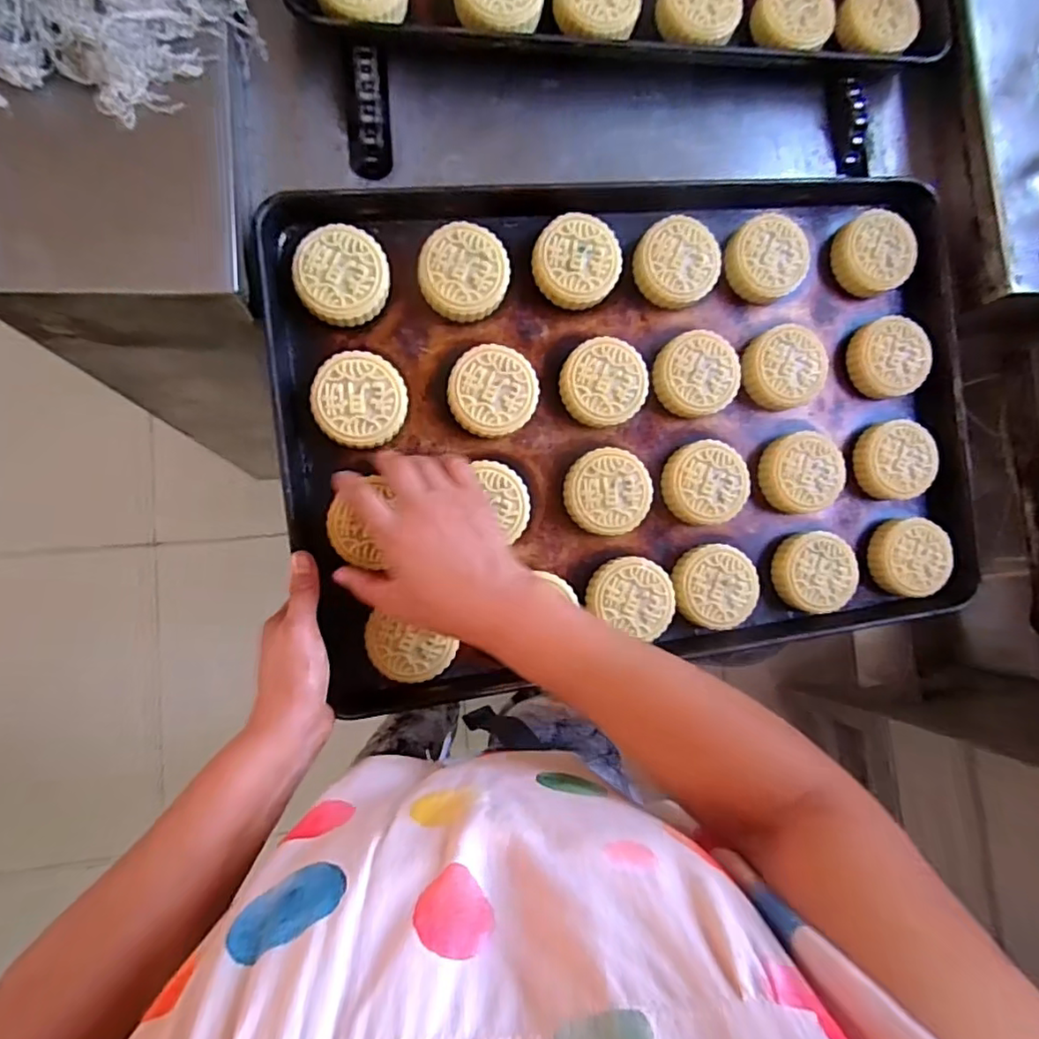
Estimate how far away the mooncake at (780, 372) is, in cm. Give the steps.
Endpoints: (741, 366), (829, 366)
Physical size ≈ 7.8 cm
Size in the image = 829 - 741 = 88 px
Focal length ≈ 600 px
Depth = focal length * physical size / size in the image = 600 * 7.8 / 88 = 53.2 cm
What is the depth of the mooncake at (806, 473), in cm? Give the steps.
Endpoints: (756, 473), (846, 473)
Physical size ≈ 8.0 cm
Size in the image = 846 - 756 = 90 px
Depth = focal length * physical size / size in the image = 600 * 8.0 / 90 = 53.3 cm
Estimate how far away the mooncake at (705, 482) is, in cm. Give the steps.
Endpoints: (660, 482), (750, 482)
Physical size ≈ 7.8 cm
Size in the image = 750 - 660 = 90 px
Depth = focal length * physical size / size in the image = 600 * 7.8 / 90 = 52.0 cm
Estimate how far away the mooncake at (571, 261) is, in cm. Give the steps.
Endpoints: (576, 212), (576, 310)
Physical size ≈ 8.2 cm
Size in the image = 310 - 212 = 98 px
Depth = focal length * physical size / size in the image = 600 * 8.2 / 98 = 50.2 cm
